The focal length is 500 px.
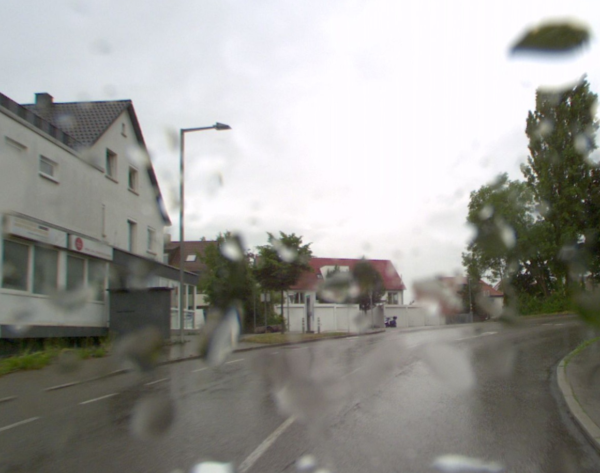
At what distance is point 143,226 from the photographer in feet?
88.8

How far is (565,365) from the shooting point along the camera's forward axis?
883cm

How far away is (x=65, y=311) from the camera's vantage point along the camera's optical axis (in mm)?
17436

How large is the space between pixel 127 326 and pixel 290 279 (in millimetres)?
6768

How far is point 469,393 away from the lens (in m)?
7.13

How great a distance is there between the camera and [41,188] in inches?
676

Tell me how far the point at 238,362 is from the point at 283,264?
918cm

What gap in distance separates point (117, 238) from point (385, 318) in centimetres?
3671

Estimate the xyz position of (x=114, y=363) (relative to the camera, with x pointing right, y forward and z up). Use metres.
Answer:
(-4.33, 12.50, -3.05)

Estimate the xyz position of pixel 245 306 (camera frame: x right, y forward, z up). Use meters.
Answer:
(-4.38, 44.00, -6.07)

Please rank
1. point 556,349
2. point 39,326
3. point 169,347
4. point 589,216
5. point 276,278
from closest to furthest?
point 556,349 < point 39,326 < point 169,347 < point 276,278 < point 589,216

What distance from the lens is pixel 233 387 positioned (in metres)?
8.72

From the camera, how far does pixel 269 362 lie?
1259 cm

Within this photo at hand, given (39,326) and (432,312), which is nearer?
(39,326)

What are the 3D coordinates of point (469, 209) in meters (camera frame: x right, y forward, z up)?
(15.48, 44.17, 2.42)

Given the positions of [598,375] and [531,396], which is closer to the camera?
[531,396]

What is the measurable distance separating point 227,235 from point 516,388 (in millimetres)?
39788

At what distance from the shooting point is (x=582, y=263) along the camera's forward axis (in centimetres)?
4371

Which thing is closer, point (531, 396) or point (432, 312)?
point (531, 396)

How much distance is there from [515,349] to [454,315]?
198ft

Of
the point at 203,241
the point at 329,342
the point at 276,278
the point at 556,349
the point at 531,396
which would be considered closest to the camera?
the point at 531,396

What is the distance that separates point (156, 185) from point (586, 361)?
2371cm

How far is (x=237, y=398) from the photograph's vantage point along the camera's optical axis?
25.1 feet
